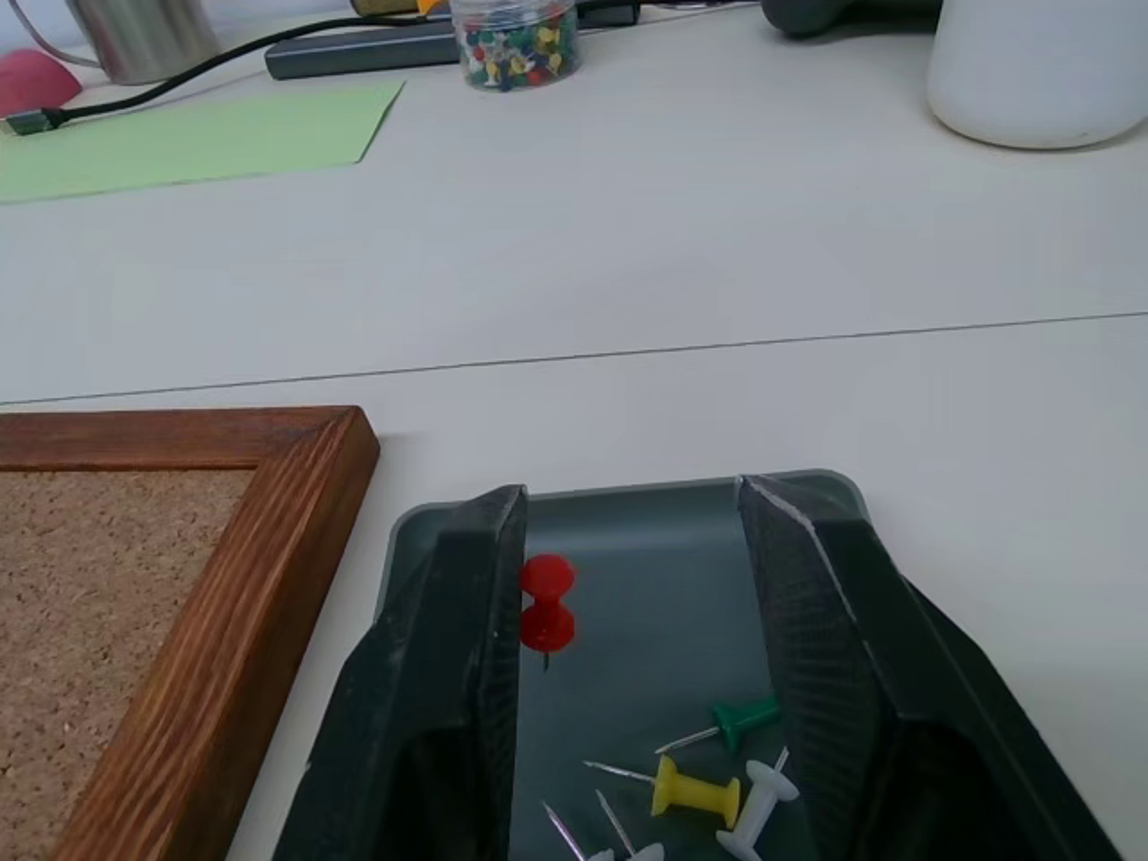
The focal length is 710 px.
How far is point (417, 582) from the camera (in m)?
0.069
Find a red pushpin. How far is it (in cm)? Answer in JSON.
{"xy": [544, 603], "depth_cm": 10.1}
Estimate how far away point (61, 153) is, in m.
0.358
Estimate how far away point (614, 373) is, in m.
0.188
